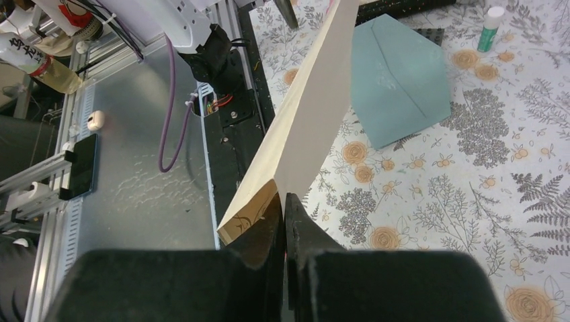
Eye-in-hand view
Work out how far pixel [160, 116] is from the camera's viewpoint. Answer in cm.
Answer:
68.3 centimeters
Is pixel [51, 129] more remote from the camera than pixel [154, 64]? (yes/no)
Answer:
yes
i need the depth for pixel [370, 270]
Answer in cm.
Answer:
3.2 centimeters
